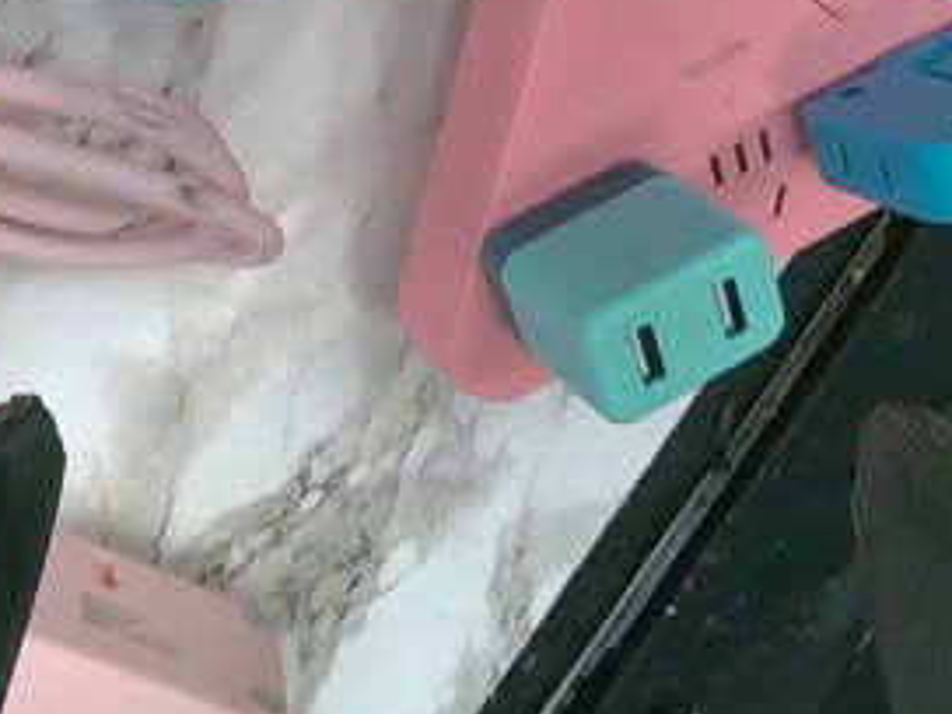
Which side of the teal square plug would you tap to send it away from the middle of the picture, right or left?
(a) right
(b) left

(b) left

Pushing the teal square plug from its right side in the image, would it travel toward the middle or the edge of the photo?
(a) the middle
(b) the edge

(a) the middle

